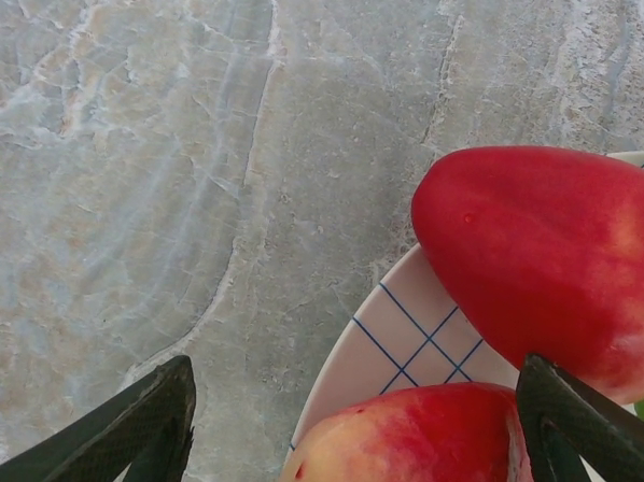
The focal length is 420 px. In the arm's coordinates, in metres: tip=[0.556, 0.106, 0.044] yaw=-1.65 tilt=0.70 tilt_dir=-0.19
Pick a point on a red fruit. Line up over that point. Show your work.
Red fruit: pixel (453, 433)
Going straight down, the gripper lands at: (350, 368)
Offset right in the image ≈ 0.019 m
Offset up in the image ≈ -0.010 m
Image right, in the arm's axes = (cos(yaw), sin(yaw)) = (cos(-1.65), sin(-1.65)) = (-0.079, -0.997)
Image up, in the arm's axes = (-sin(yaw), cos(yaw)) = (0.997, -0.079)
Move = offset right × image right + offset up × image up = 0.019 × (-0.079, -0.997) + (-0.010) × (0.997, -0.079) = (-0.011, -0.018) m
Target = tip + move = (0.556, 0.106) + (-0.011, -0.018) = (0.545, 0.088) m
Distance to move = √((-0.011)² + (-0.018)²) = 0.021 m
Already lined up (within 0.02 m)? 0.021 ≥ 0.02, so no
